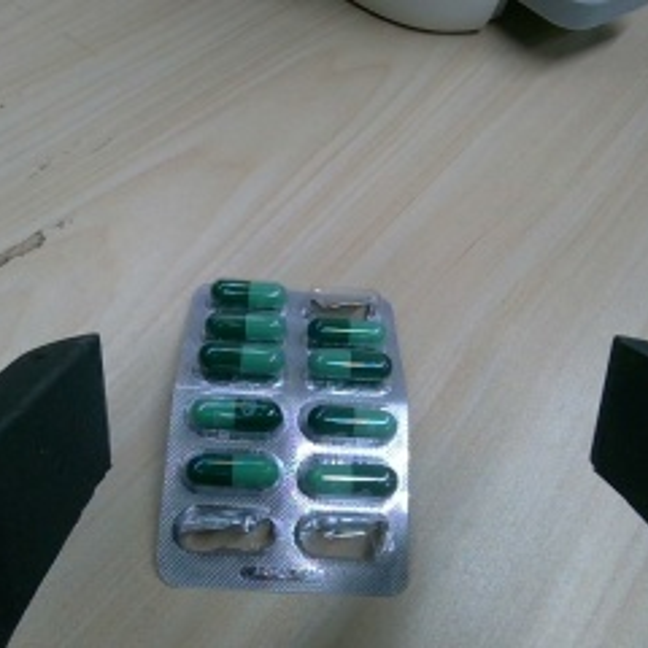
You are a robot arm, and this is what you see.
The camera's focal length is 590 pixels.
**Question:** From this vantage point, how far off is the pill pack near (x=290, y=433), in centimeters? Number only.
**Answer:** 14

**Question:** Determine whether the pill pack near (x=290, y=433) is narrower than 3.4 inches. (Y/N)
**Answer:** Y

